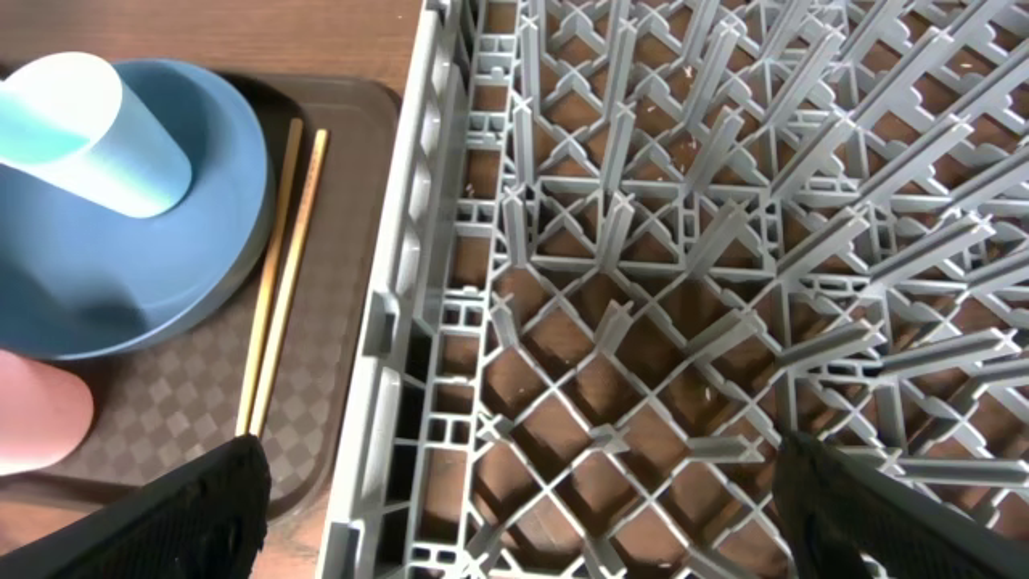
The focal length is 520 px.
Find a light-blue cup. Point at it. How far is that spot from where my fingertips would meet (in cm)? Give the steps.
Where the fingertips would meet: at (508, 478), depth ≈ 9.5 cm
Light-blue cup: at (69, 98), depth ≈ 30.6 cm
Ahead = object depth − fingertip depth = 30.6 − 9.5 = 21.1 cm
Right of the fingertips ≈ -26.1 cm
Down from the fingertips ≈ -14.6 cm
Distance = √(ahead² + right² + down²) = √(21.1² + (-26.1)² + (-14.6)²) = 36.6 cm
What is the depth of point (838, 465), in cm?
7.9
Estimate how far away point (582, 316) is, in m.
0.317
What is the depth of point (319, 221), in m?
0.351
